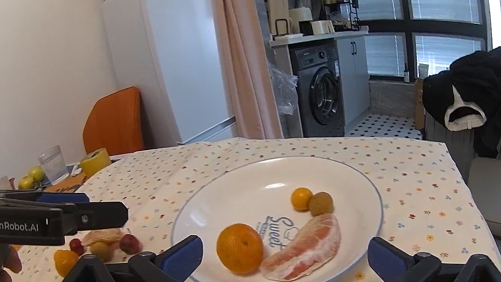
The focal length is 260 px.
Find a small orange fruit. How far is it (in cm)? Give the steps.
Location: (238, 244)
Edge pixels: (239, 223), (239, 274)
Size in pixels = 274 - 223 = 51 px
Physical size: about 4.6 cm
Distance from the camera = focal length * physical size / size in pixels = 260 * 4.6 / 51 = 23.5 cm
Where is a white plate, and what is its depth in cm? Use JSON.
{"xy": [252, 195], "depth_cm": 31.6}
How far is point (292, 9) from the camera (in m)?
1.723
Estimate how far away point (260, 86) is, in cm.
125.3
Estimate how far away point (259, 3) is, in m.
1.200
